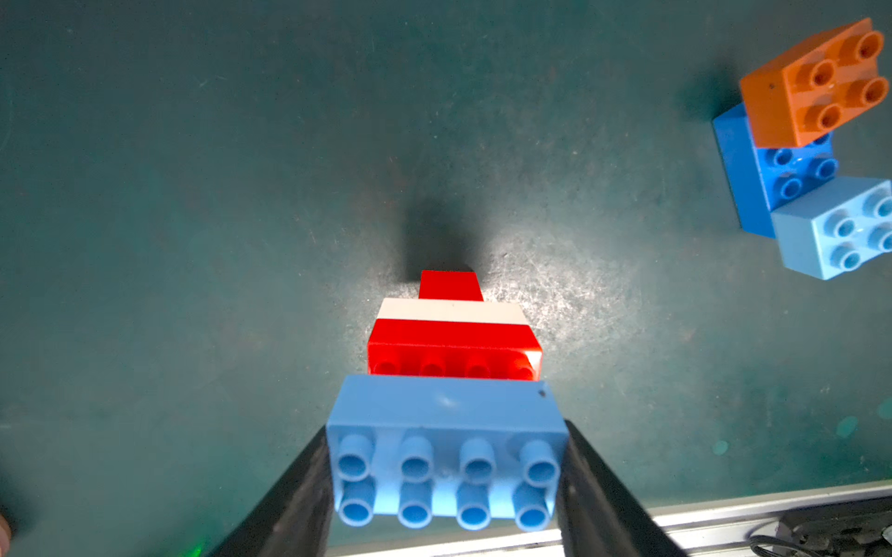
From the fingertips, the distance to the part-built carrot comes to 0.03 metres.
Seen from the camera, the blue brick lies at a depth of 0.08 metres.
